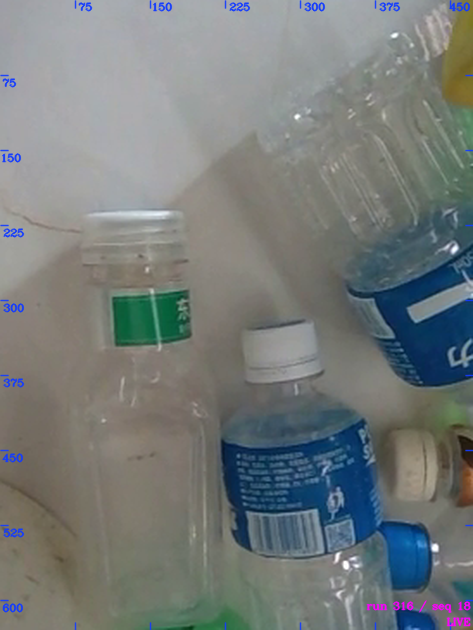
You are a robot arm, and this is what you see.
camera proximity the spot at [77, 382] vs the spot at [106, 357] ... the spot at [106, 357]
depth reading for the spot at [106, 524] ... 249 mm
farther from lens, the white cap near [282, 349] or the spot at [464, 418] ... the spot at [464, 418]
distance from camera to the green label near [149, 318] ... 250 mm
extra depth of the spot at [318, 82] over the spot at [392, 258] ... 37 mm
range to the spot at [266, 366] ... 262 mm
